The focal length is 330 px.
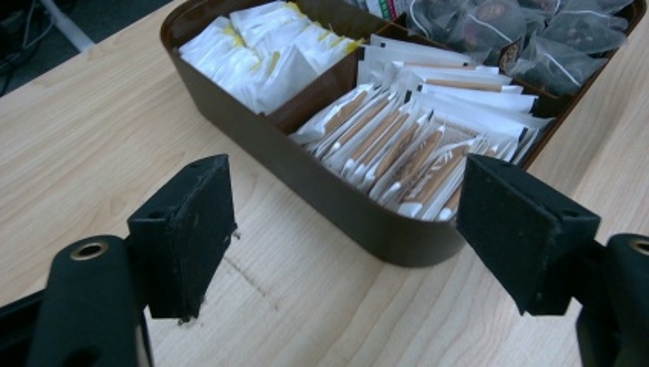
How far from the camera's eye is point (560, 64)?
0.20 meters

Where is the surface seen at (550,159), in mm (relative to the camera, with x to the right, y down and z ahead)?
(156, -17, 228)

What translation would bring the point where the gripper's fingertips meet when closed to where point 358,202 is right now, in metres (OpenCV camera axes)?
(0.007, 0.002, 0.049)

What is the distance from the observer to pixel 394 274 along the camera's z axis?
193mm

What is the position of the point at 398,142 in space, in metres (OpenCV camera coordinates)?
(0.040, -0.022, 0.180)

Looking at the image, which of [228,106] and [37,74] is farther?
[37,74]

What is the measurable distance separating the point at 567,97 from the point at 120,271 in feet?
0.73

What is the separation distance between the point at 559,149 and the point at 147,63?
1.170 feet

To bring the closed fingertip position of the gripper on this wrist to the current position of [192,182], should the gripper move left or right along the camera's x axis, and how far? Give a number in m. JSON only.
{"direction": "left", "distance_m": 0.042}

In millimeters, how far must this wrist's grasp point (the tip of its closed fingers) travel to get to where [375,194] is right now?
56

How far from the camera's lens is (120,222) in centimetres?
22.4

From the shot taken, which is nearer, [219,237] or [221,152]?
[219,237]

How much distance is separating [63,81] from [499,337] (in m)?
0.40

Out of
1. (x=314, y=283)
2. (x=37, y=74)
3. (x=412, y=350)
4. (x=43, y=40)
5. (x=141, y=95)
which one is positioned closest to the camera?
(x=412, y=350)

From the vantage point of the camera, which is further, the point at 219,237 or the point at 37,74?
the point at 37,74

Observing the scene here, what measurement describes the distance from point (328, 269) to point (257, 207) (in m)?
0.06

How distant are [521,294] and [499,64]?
0.562 feet

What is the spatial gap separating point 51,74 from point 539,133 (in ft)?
1.34

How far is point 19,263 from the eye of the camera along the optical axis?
21.4cm

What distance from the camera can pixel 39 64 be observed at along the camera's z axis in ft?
4.86

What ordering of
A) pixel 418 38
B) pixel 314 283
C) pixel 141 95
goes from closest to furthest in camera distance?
pixel 314 283
pixel 418 38
pixel 141 95

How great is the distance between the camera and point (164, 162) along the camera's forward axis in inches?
9.84

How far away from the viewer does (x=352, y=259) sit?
0.656 ft

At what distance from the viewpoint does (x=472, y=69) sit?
204 mm

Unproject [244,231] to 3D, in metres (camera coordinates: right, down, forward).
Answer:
(-0.052, 0.031, 0.214)

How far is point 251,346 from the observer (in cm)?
17.8

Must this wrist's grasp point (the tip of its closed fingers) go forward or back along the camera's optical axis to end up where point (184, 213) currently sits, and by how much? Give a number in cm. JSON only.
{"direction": "back", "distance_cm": 4.0}
